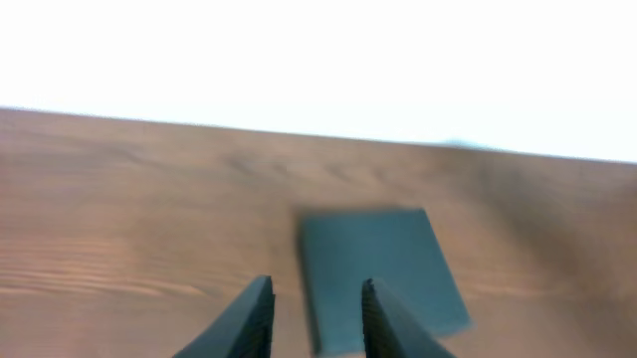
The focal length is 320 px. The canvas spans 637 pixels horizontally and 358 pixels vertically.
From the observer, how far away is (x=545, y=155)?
77.9 cm

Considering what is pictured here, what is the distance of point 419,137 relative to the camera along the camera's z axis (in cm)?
73.9

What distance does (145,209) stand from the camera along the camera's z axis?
522 mm

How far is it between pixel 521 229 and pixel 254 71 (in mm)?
591

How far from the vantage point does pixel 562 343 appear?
0.508 m

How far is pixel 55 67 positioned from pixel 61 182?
0.637 feet

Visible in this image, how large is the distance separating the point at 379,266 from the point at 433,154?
0.363 meters

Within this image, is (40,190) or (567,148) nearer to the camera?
(40,190)

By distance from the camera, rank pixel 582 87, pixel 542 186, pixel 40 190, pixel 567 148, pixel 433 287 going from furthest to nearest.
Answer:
pixel 567 148 → pixel 542 186 → pixel 582 87 → pixel 40 190 → pixel 433 287

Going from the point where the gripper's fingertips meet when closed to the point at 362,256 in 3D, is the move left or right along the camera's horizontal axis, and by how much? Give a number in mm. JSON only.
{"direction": "right", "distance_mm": 59}

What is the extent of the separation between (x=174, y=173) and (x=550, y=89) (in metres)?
0.752

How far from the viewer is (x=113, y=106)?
0.609 m

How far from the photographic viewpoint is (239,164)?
0.606 m

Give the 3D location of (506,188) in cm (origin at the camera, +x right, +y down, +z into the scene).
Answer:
(39.9, 1.9, 69.2)

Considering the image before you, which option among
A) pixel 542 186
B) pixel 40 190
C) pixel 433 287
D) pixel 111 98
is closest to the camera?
pixel 433 287

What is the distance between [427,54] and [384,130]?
193 mm

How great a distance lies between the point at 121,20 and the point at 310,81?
0.305 m

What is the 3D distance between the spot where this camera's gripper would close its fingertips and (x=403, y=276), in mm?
375

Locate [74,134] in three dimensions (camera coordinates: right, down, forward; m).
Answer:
(-0.450, -0.082, 0.584)

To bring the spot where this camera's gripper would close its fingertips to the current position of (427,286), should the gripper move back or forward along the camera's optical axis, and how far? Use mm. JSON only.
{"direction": "forward", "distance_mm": 341}

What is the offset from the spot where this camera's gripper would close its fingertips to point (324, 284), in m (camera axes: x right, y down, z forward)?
(0.006, 0.101, 0.318)

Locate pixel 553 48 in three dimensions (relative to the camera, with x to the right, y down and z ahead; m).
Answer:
(0.418, -0.235, 0.572)

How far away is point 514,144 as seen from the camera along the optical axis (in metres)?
0.777

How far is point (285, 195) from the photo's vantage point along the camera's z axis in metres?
0.585

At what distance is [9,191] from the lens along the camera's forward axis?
1.643 feet

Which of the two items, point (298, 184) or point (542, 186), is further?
point (542, 186)

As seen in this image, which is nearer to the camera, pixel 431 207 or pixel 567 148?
pixel 431 207
